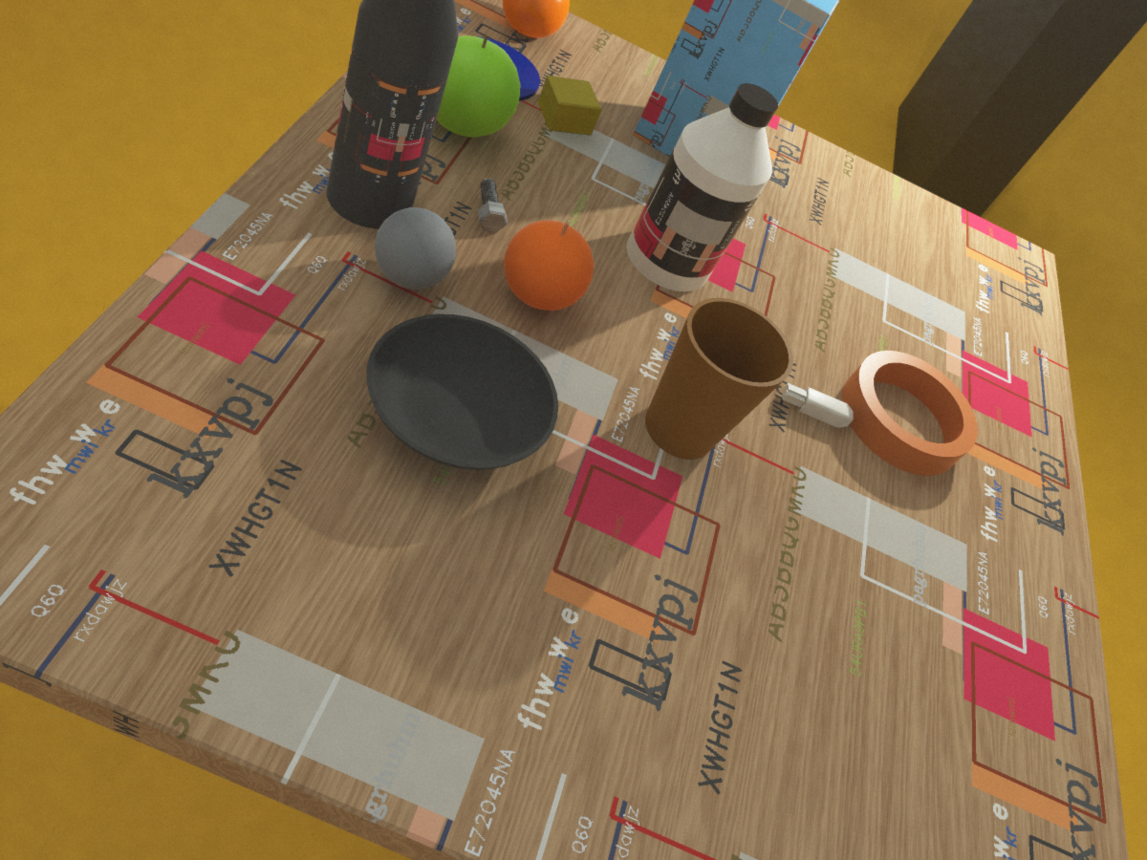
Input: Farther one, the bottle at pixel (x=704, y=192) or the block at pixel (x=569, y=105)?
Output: The block
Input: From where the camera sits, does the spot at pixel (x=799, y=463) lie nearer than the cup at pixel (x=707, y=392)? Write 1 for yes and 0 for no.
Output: 0
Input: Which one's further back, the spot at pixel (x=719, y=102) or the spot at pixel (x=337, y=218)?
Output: The spot at pixel (x=719, y=102)
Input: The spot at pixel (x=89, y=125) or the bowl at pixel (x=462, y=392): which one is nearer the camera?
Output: The bowl at pixel (x=462, y=392)
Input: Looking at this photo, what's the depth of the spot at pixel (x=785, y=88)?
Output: 75.7 cm
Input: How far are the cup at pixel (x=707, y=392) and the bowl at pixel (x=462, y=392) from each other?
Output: 15.0 cm
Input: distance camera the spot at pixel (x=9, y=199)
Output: 142.9 cm
